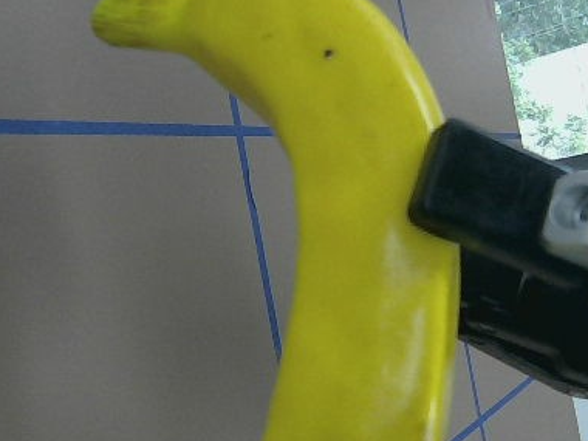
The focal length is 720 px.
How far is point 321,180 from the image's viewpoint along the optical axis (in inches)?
7.21

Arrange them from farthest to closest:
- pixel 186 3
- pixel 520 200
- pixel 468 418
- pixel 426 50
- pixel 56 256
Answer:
pixel 426 50 > pixel 468 418 > pixel 56 256 > pixel 186 3 > pixel 520 200

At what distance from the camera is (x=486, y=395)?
1.01 m

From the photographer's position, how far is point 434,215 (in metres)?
0.17

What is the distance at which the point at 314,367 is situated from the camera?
16.1 centimetres

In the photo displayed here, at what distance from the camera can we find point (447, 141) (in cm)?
16.7

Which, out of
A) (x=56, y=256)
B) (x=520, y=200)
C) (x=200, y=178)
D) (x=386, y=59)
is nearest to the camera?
(x=520, y=200)

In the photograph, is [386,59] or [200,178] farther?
[200,178]

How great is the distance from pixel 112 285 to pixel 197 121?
17.5 cm

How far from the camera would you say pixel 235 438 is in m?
0.60

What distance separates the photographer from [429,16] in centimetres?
106.3

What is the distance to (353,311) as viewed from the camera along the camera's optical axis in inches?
6.37

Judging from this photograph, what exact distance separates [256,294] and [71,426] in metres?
0.22

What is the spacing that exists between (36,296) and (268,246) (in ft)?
0.83

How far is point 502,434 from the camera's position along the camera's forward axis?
3.378 feet

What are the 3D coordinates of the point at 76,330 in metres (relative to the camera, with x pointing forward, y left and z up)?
(0.493, 0.150, -0.076)

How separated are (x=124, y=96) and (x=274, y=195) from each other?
0.19 metres

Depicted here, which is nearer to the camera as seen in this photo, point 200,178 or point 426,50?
point 200,178

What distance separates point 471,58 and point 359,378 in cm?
108.9

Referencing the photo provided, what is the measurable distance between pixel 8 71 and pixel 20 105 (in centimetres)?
2.4

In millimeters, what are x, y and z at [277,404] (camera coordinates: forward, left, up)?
(164, 4, -42)

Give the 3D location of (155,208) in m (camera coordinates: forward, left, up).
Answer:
(0.569, 0.110, 0.010)

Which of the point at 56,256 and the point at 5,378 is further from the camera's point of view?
the point at 56,256
